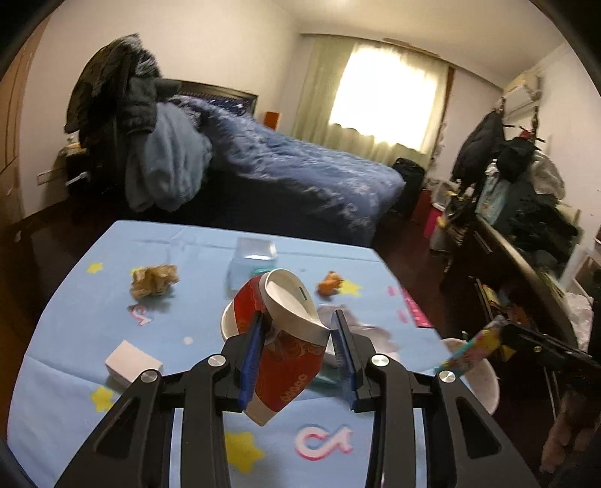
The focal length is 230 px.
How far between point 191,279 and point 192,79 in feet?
8.233

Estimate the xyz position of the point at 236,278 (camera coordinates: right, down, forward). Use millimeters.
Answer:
(-80, 27, 301)

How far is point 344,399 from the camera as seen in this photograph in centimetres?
19.7

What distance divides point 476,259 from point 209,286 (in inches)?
51.91

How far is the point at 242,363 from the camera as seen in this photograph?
76 mm

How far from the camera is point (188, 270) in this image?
304mm

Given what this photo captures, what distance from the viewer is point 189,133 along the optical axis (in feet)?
2.094

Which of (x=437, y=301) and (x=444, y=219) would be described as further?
(x=444, y=219)

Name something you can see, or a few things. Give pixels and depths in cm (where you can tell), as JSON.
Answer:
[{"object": "crushed paper cup", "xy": [281, 350], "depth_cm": 10.6}, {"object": "table", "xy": [76, 307]}]

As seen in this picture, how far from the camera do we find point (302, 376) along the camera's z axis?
106 millimetres

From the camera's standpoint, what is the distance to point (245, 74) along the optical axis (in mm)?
2167

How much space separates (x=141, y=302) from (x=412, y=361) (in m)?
0.353

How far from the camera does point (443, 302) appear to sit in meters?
1.277

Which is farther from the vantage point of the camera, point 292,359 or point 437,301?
point 437,301

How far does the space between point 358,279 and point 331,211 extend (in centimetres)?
33.3

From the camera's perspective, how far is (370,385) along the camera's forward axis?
0.066 meters

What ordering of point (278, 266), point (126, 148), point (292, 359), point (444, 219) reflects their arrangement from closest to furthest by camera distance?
1. point (292, 359)
2. point (278, 266)
3. point (126, 148)
4. point (444, 219)

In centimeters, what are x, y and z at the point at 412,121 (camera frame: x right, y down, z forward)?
(157.5, -185.5, 241.9)
